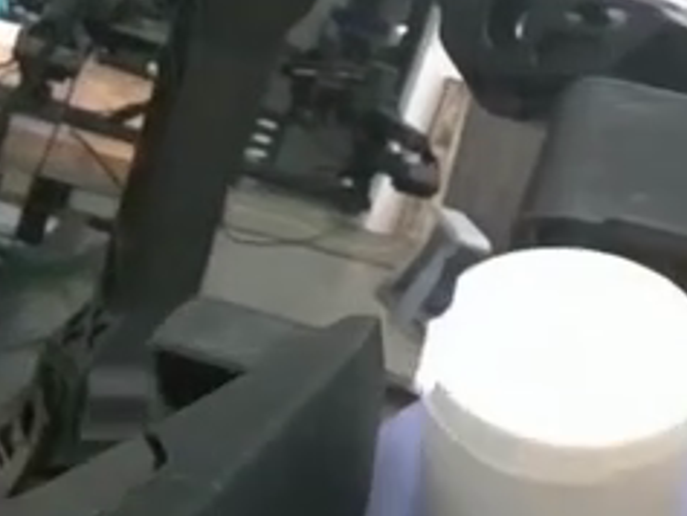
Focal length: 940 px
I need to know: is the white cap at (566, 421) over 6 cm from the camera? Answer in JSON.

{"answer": true}

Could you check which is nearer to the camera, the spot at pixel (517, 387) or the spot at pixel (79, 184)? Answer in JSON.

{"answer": "spot at pixel (517, 387)"}

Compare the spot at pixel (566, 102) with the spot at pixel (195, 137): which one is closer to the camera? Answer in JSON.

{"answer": "spot at pixel (566, 102)"}

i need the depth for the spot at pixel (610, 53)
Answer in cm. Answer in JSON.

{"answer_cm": 24.9}

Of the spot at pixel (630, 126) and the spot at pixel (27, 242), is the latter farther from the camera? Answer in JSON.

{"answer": true}

